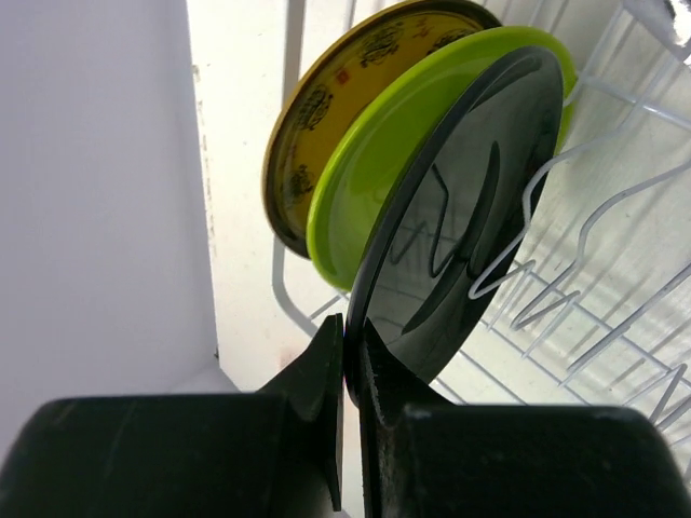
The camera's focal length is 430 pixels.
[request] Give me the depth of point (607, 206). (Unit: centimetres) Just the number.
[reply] 23.0
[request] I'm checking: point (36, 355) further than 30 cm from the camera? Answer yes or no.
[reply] Yes
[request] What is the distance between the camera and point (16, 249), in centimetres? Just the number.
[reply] 48.4
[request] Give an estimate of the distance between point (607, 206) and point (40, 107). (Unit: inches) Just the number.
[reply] 19.7
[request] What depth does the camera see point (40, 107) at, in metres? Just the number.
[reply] 0.415
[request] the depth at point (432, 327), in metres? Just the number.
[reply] 0.196
